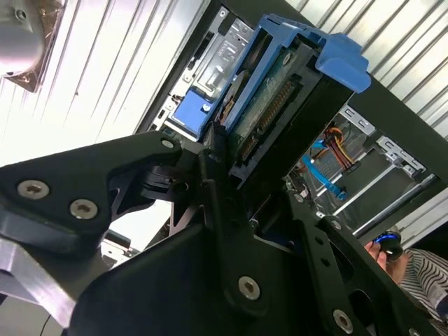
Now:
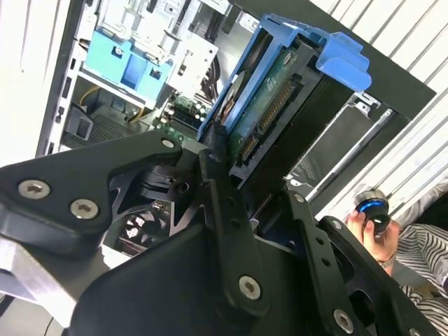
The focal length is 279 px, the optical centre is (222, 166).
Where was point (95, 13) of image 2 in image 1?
[193, 75]
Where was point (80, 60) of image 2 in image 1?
[169, 111]
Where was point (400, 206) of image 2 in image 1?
[410, 238]
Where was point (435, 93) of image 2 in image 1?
out of view
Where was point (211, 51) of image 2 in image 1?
hidden
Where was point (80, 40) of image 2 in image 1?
[173, 96]
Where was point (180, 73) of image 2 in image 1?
hidden
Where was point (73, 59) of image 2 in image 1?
[163, 110]
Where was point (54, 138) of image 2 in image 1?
hidden
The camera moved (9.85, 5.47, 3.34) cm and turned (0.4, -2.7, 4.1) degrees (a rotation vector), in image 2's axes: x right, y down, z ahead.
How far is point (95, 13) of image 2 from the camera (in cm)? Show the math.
In image 1: (193, 75)
Lens distortion: small
Corrected for the turn = (193, 75) rotated by (-0.4, 2.7, -4.1) degrees = (200, 79)
Shift in x = 200 − 95 = 105 px
Pixels from centre = 200 − 222 = -22 px
Depth = (focal length × move right − pixels from centre × move ahead) ÷ shift = (279 × 9.85 − (-22) × 3.34) ÷ 105 = (2748.15 − (-73.48)) ÷ 105 = 2821.63 ÷ 105 = 26.9 cm
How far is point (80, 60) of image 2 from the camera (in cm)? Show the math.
In image 1: (169, 111)
Lens distortion: small
Corrected for the turn = (169, 111) rotated by (-0.4, 2.7, -4.1) degrees = (179, 117)
Shift in x = 179 − 80 = 99 px
Pixels from centre = 179 − 222 = -43 px
Depth = (focal length × move right − pixels from centre × move ahead) ÷ shift = (279 × 9.85 − (-43) × 3.34) ÷ 99 = (2748.15 − (-143.62)) ÷ 99 = 2891.77 ÷ 99 = 29.2 cm
